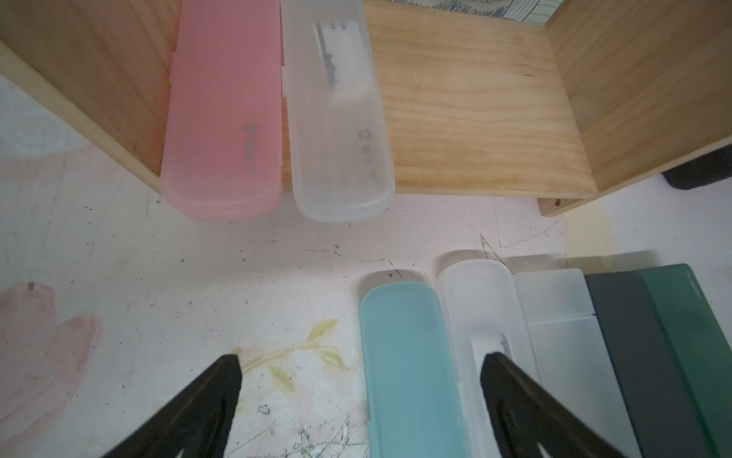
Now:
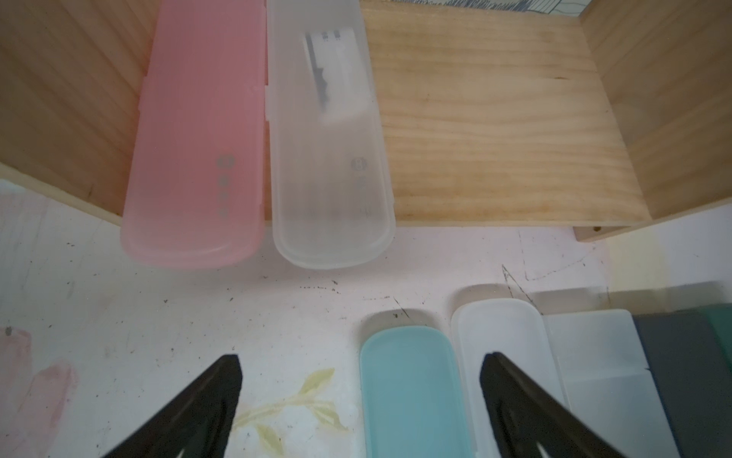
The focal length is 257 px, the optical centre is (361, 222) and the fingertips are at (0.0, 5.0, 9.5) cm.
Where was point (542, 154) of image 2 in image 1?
[513, 136]
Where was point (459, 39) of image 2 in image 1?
[446, 37]
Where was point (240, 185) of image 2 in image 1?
[264, 149]
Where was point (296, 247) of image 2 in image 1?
[312, 200]
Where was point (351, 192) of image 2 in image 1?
[358, 157]
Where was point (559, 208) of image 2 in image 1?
[526, 180]
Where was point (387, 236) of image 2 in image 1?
[388, 194]
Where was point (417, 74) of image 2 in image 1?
[410, 65]
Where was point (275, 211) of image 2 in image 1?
[294, 171]
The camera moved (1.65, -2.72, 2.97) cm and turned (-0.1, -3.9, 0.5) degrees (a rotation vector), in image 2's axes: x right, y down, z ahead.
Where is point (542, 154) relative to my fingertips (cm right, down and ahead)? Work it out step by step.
Same point in image 1: (513, 136)
Lens distortion: small, but non-square pixels can throw off triangulation
Depth ≈ 20.4 cm
Right of the camera ≈ 14.4 cm
Down from the camera ≈ -5.1 cm
From the fingertips = (right, down, depth) - fingertips = (14.4, -5.1, 20.4) - (0.0, 5.0, 9.5) = (14.4, -10.1, 10.9) cm
Between the fingers? no
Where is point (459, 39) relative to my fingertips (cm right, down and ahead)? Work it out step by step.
Same point in image 1: (446, 37)
Lens distortion: small
Corrected for the turn = (446, 37) rotated by (0.1, 3.9, -0.5) degrees = (464, 31)
Parallax in y = 31 - 39 = -8 px, too small to triangulate
Depth ≈ 23.1 cm
Right of the camera ≈ 8.9 cm
Down from the camera ≈ -15.4 cm
From the fingertips = (right, down, depth) - fingertips = (8.9, -15.4, 23.1) - (0.0, 5.0, 9.5) = (8.9, -20.4, 13.6) cm
Between the fingers? no
